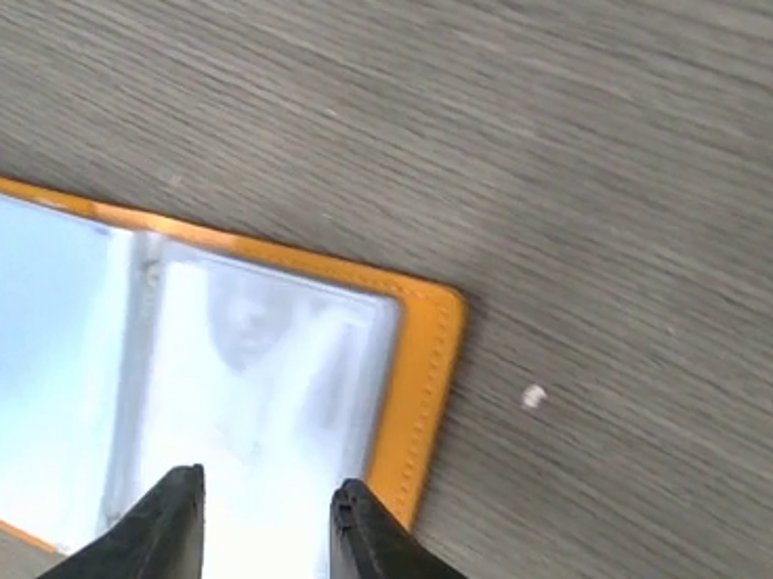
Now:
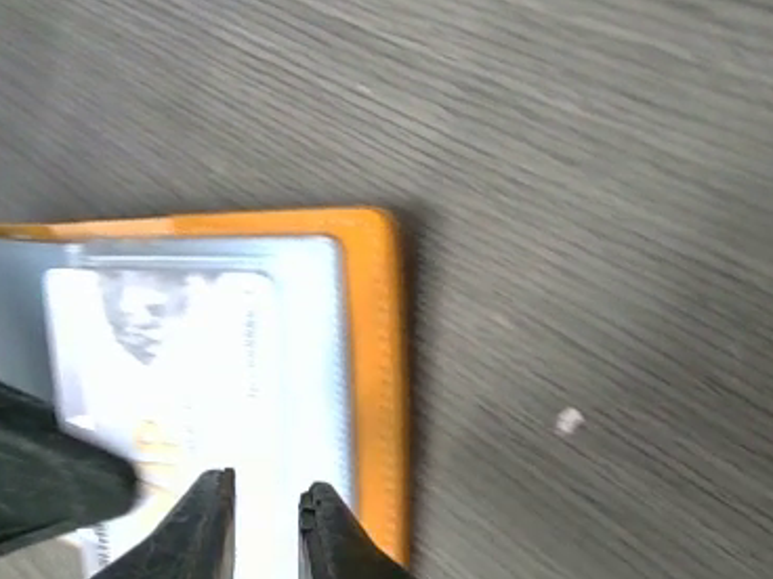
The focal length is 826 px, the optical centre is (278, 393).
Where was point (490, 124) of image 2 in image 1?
[456, 147]
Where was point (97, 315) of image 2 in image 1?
moved
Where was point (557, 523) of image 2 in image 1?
[524, 485]
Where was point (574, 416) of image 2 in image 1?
[538, 392]
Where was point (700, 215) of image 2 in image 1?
[640, 223]
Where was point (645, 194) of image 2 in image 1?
[595, 206]
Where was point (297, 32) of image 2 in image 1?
[259, 57]
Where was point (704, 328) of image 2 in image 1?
[646, 313]
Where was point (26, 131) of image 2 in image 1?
out of view
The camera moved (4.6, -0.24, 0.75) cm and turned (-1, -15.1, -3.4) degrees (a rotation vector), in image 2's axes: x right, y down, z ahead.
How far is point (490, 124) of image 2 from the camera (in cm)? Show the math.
In image 1: (456, 147)
Lens distortion: small
Without the rotation = (456, 147) rotated by (1, 15.1, 3.4) degrees = (722, 124)
Parallax in x = 722 - 490 = 232 px
Pixels from centre = 722 - 278 = 444 px
Depth = (focal length * move right - pixels from centre * move ahead) / parallax = (826 * 4.6 - 444 * 0.75) / 232 = (3799.6 - 333) / 232 = 3466.6 / 232 = 14.9 cm
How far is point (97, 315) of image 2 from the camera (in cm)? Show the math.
In image 1: it moved, so can't triangulate
Estimated depth ≈ 18.7 cm
